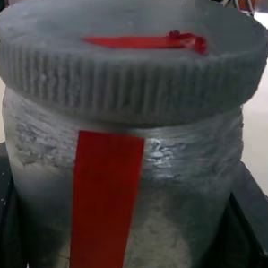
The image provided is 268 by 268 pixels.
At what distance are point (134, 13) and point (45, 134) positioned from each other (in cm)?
3.0

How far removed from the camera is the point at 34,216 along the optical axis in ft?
0.205

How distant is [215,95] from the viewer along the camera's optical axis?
0.055 meters

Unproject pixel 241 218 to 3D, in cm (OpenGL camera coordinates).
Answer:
(1.9, -1.5, -6.6)

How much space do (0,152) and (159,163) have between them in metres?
0.036

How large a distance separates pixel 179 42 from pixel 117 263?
0.128 ft

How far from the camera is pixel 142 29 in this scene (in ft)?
0.199

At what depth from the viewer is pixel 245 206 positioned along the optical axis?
0.220 feet

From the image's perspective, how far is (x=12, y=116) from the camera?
57 millimetres

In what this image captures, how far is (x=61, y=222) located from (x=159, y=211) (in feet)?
0.055

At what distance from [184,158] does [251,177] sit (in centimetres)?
2.4

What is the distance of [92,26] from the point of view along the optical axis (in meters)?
0.060

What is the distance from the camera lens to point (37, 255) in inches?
2.65

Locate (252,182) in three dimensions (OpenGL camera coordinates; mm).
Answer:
(23, -9, -73)

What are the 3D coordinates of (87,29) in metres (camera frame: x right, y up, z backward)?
(-0.008, 0.018, -0.058)

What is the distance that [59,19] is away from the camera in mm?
61

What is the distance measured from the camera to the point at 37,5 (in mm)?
66
